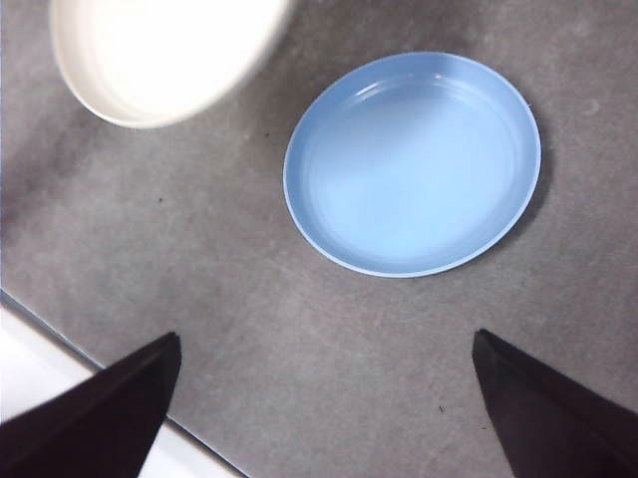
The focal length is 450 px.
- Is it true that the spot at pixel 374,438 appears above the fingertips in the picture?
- No.
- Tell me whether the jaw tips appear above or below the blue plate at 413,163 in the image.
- Below.
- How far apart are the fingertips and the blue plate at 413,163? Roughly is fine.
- 27 cm.
